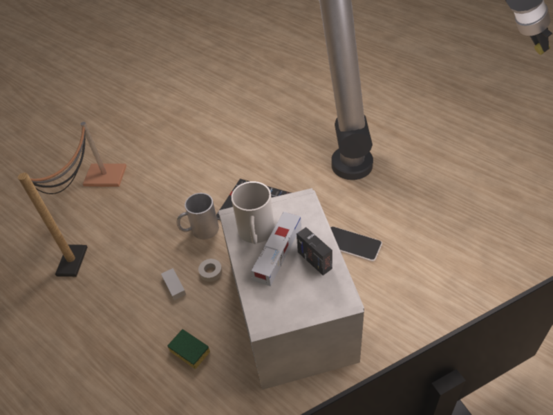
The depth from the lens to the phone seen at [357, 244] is 1.56 m.
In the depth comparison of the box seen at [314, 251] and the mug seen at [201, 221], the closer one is the box.
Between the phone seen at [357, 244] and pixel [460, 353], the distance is 0.61 m.
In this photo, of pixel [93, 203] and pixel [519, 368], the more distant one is pixel [93, 203].
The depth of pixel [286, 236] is 1.26 m.
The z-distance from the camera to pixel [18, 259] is 1.62 m.
